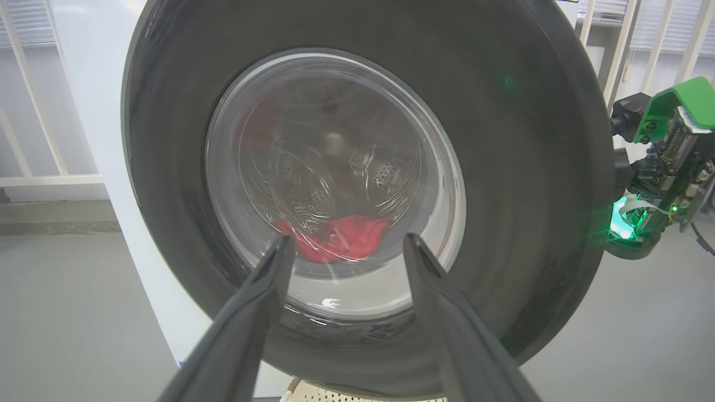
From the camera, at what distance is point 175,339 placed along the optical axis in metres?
0.451

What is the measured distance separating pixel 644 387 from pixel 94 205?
6.852ft

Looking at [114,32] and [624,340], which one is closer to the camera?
[114,32]

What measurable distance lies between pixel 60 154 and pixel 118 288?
29.97 inches

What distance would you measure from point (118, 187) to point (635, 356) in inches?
43.38

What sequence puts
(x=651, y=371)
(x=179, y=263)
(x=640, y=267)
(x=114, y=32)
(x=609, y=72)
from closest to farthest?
(x=114, y=32)
(x=179, y=263)
(x=651, y=371)
(x=640, y=267)
(x=609, y=72)

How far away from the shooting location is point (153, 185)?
1.012 feet

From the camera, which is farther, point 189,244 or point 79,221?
point 79,221

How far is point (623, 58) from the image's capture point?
1212mm

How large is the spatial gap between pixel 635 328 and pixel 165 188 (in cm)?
112.3

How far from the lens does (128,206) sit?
0.351 metres

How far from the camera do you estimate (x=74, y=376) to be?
0.583 meters

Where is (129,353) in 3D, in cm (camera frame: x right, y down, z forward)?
(-56.7, 34.5, 65.0)

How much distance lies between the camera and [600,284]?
34.88 inches

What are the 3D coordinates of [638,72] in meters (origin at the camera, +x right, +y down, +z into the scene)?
(1.361, -0.689, 1.250)

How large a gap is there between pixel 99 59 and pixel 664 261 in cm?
167.5

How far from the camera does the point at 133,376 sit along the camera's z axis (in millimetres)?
592

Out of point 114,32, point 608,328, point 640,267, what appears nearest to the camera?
point 114,32

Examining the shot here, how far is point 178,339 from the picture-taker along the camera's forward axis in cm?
45.2

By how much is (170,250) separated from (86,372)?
567 millimetres

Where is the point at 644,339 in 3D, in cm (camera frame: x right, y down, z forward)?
(75.3, 33.2, 68.0)

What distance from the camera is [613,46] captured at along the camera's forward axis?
1.201 meters

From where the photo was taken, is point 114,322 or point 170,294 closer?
point 170,294
